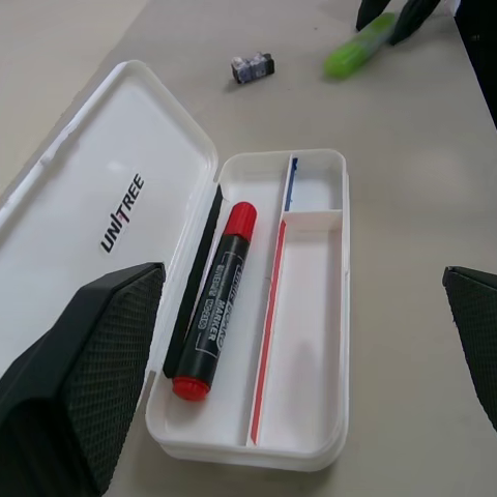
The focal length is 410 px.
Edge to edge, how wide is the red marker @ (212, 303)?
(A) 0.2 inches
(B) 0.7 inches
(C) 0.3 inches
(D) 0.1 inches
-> B
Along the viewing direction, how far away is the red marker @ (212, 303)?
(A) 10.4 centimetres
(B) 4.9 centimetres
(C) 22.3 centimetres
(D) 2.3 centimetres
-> C
